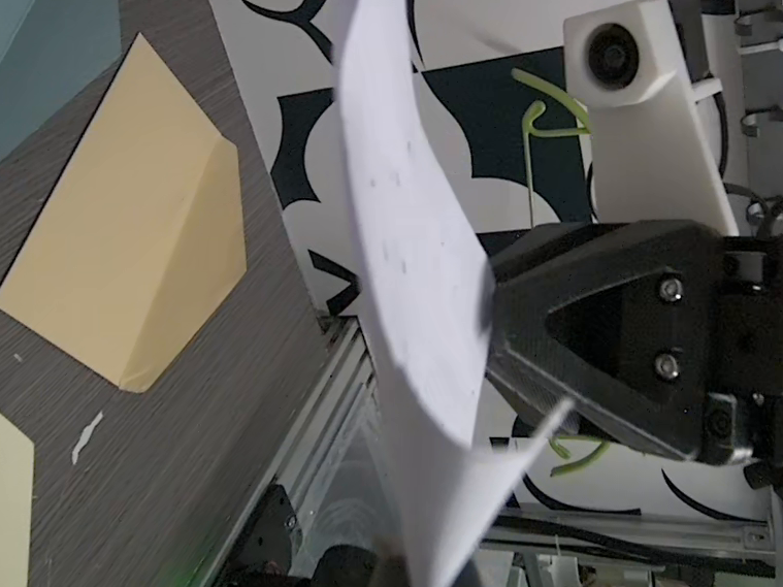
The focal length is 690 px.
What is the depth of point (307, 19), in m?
0.656
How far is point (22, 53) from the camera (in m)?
0.418
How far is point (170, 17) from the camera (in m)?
0.562
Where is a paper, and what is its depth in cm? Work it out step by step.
Location: (130, 262)
Edges: (78, 358), (209, 119)
Apparent size = √((209 − 78)² + (358 − 119)²) = 273 px
Real size ≈ 21.5 cm
Distance from the camera = focal length × real size / apparent size = 690 × 21.5 / 273 = 54.3 cm
